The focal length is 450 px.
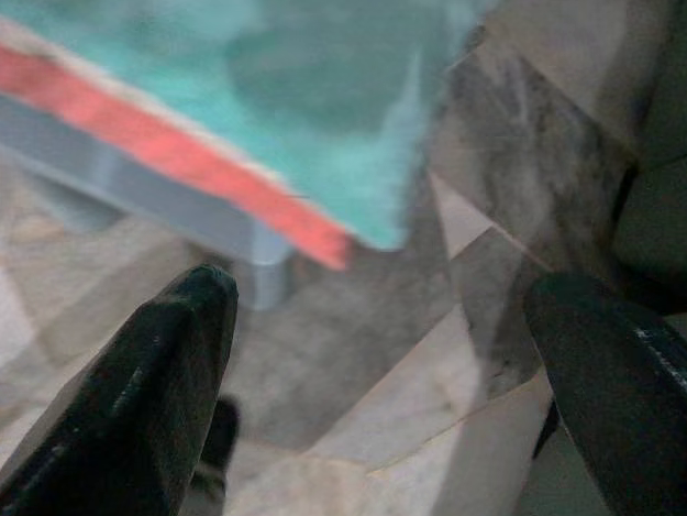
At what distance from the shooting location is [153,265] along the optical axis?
639mm

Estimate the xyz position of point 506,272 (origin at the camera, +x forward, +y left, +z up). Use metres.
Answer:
(0.795, -0.289, -0.025)

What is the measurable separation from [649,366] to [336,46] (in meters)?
0.202

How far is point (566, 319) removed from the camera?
0.085m

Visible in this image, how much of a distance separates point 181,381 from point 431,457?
727 mm

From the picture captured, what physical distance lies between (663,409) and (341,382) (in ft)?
2.142

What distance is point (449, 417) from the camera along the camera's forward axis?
0.729 m

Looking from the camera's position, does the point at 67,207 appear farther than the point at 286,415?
No

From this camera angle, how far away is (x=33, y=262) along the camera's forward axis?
0.603 m

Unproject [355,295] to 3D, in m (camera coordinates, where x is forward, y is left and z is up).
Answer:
(0.714, -0.019, -0.059)

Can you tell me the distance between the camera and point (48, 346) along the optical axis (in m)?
0.597

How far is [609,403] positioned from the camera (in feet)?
0.241

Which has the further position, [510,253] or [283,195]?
[510,253]

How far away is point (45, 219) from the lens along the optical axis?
0.613 meters

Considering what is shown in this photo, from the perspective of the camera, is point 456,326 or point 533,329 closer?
point 533,329

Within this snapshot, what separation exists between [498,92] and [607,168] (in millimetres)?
267

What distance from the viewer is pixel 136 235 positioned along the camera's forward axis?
0.638m

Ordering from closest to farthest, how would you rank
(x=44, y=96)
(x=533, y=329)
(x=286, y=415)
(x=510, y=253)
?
(x=533, y=329), (x=44, y=96), (x=286, y=415), (x=510, y=253)

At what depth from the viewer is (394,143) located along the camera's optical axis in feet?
0.766

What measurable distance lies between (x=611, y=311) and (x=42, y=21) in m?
0.273

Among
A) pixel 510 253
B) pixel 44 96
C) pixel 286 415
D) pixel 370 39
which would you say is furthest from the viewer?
pixel 510 253

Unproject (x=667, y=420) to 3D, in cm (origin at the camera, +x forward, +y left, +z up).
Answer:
(6.1, -4.4, -2.2)

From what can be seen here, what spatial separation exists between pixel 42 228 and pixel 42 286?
0.080 m
